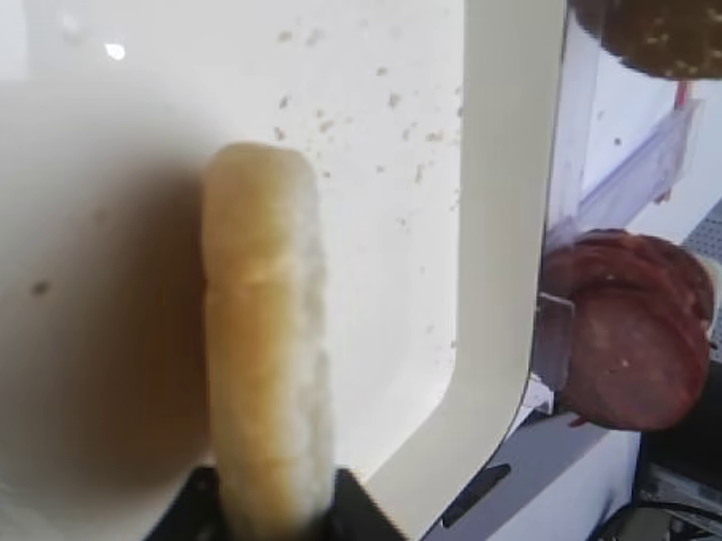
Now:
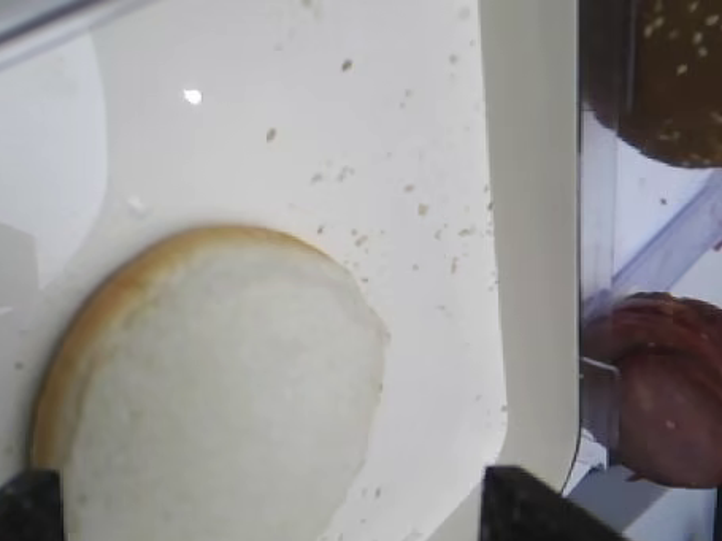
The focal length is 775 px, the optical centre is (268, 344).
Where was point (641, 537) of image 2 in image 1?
[566, 489]
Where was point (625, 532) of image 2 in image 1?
[546, 490]
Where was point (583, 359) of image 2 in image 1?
[540, 294]
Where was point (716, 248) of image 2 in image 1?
[657, 201]
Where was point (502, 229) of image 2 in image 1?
[470, 139]
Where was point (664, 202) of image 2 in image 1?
[618, 142]
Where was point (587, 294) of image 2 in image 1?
[553, 220]
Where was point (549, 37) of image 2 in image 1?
out of view
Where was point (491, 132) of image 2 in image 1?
[468, 22]
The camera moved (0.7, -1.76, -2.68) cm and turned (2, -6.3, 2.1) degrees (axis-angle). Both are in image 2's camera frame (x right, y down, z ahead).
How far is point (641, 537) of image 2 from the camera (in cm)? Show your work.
Same point in image 1: (566, 489)
Lens distortion: small
With the camera's turn undone = (566, 489) rotated by (-2, 6.3, -2.1) degrees = (677, 512)
Disparity in x = 677 - 641 = 36 px
Pixels from centre = 677 - 268 = 409 px
Depth = (focal length · move right - pixels from centre · move ahead) / disparity = (775 · 0.7 - 409 · (-2.68)) / 36 = (542.5 - (-1096.12)) / 36 = 1638.62 / 36 = 45.5 cm
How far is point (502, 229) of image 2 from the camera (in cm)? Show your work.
Same point in image 1: (470, 139)
Lens distortion: small
With the camera's turn undone = (470, 139) rotated by (-2, 6.3, -2.1) degrees = (554, 152)
Disparity in y = 152 - 229 = -77 px
Pixels from centre = 152 - 344 = -192 px
Depth = (focal length · move down - pixels from centre · move ahead) / disparity = (775 · (-1.76) - (-192) · (-2.68)) / (-77) = (-1364 - 514.56) / (-77) = -1878.56 / (-77) = 24.4 cm
